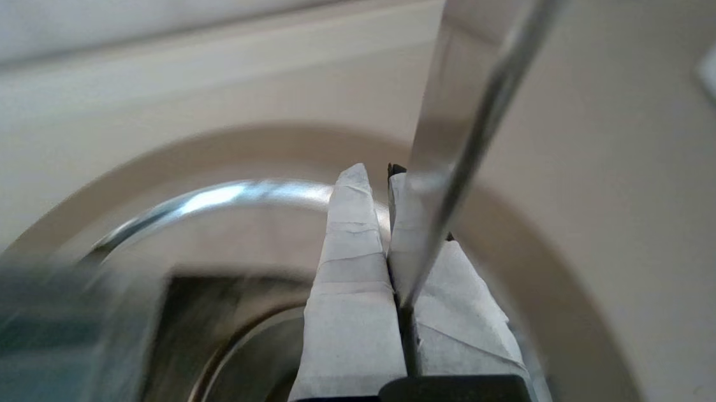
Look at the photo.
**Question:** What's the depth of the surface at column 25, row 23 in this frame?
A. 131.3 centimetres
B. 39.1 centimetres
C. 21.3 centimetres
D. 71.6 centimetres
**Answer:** C. 21.3 centimetres

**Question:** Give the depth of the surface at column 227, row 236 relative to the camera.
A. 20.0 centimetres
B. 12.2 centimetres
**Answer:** A. 20.0 centimetres

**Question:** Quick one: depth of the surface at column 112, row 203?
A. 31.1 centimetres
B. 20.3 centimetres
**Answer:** B. 20.3 centimetres

